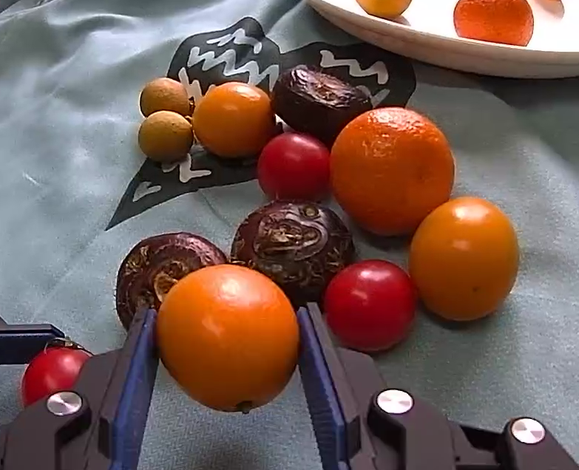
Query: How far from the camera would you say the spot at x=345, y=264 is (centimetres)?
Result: 15.3
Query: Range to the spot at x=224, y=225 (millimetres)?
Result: 187
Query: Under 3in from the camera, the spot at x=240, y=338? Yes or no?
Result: No.
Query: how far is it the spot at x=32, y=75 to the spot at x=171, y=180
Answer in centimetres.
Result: 19.0
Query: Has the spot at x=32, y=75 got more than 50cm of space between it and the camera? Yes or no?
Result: No.
